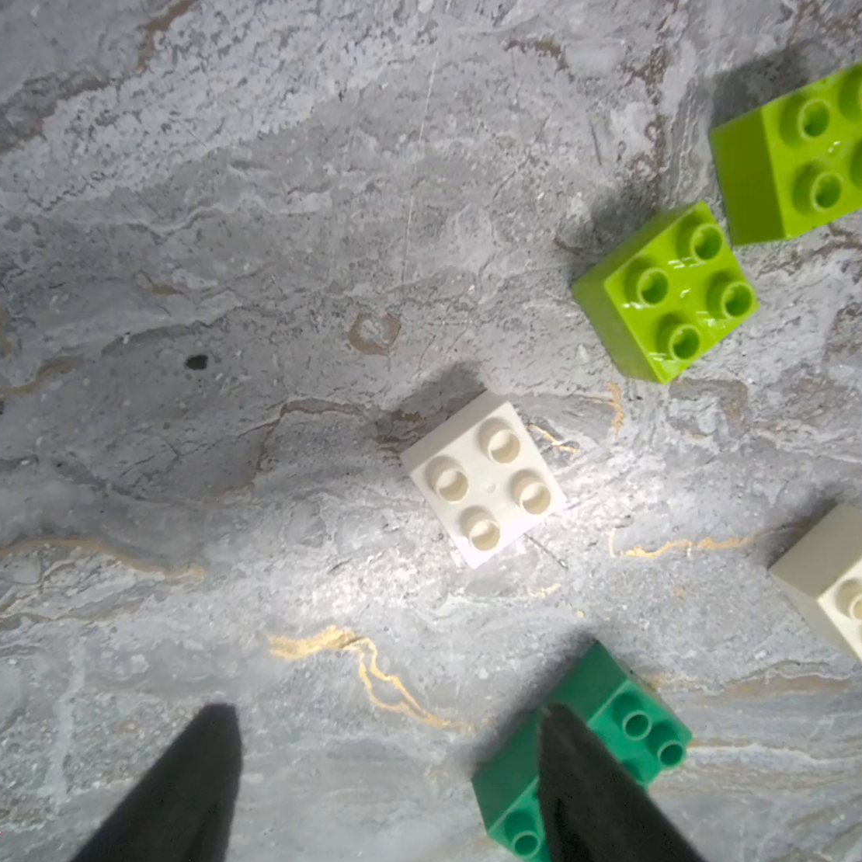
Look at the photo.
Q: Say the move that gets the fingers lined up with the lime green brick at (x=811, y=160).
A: 10.5 centimetres to the right and 8.9 centimetres up
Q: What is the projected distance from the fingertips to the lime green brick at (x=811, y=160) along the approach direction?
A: Roughly 8.4 centimetres
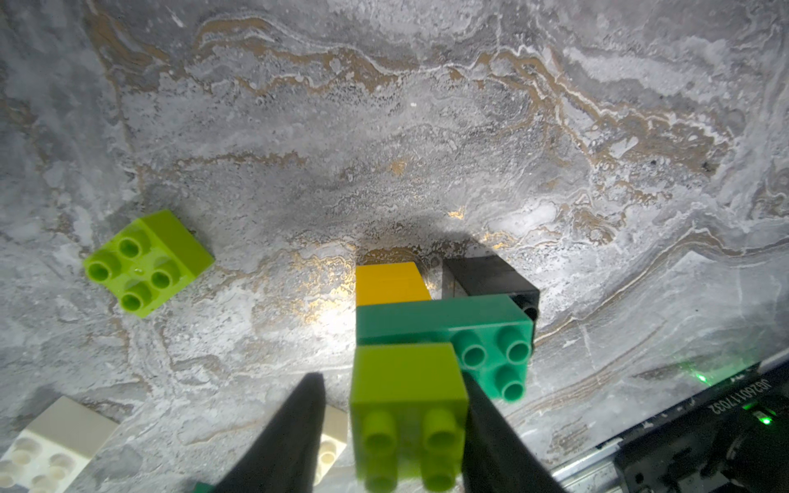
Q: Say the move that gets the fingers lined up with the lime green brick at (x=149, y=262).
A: 10.1 centimetres to the left and 2.6 centimetres up
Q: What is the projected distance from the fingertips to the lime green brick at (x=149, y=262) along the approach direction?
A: Roughly 3.8 centimetres
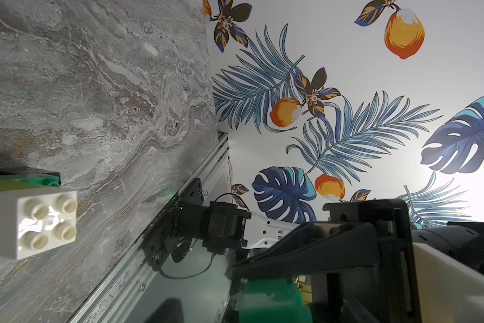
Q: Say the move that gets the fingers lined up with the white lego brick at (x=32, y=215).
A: 12.6 centimetres to the left and 1.3 centimetres up
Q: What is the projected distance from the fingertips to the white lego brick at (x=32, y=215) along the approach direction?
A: Roughly 4.4 centimetres
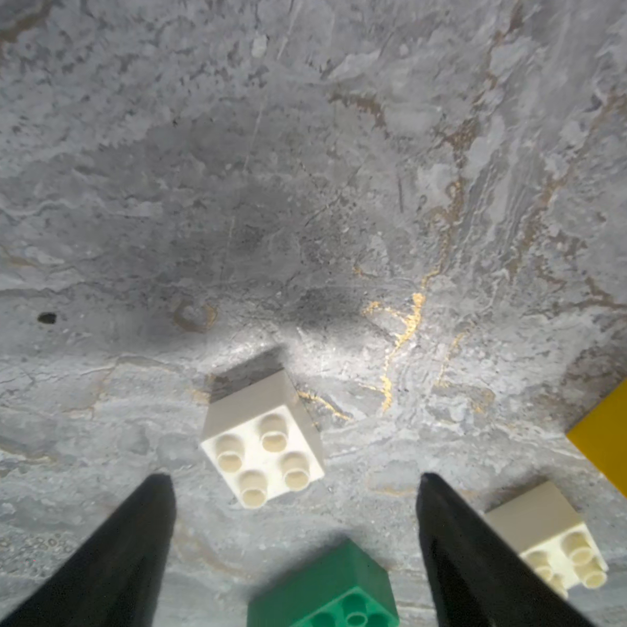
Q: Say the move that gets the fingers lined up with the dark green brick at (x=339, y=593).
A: 1.8 centimetres to the right and 8.1 centimetres down
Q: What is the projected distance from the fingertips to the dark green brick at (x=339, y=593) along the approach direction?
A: Roughly 1.6 centimetres
